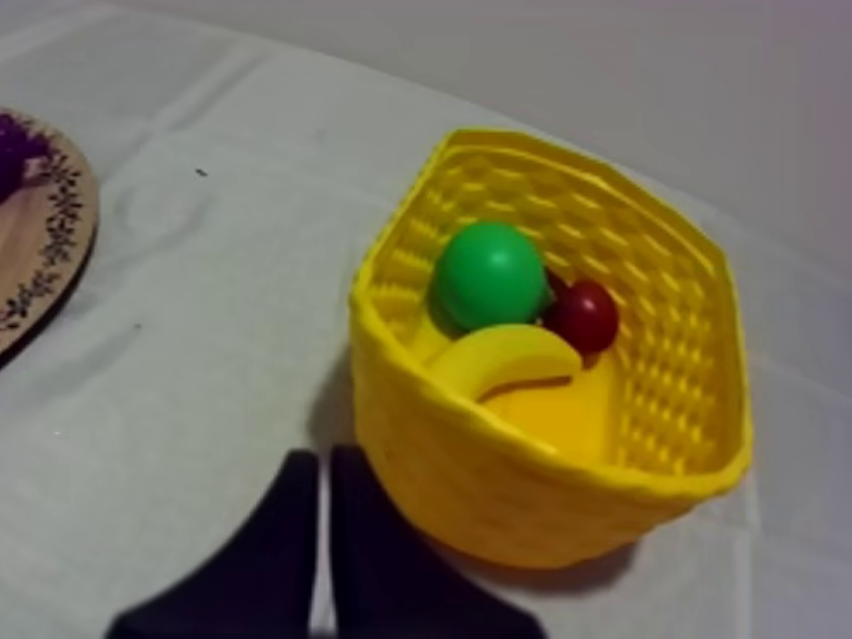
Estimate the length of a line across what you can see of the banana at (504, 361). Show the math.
Real size ~ 3.3 cm
Endpoints: (496, 325), (510, 384)
Size in pixels = sqrt((510 - 496)**2 + (384 - 325)**2) = 61 px
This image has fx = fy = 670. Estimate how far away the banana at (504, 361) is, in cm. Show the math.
Depth = focal length * real size / size in pixels = 670 * 3.3 / 61 = 36.2 cm
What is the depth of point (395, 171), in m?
0.496
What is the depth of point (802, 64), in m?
0.491
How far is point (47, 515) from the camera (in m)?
0.256
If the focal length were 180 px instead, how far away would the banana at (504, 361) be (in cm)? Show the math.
Depth = focal length * real size / size in pixels = 180 * 3.3 / 61 = 9.7 cm
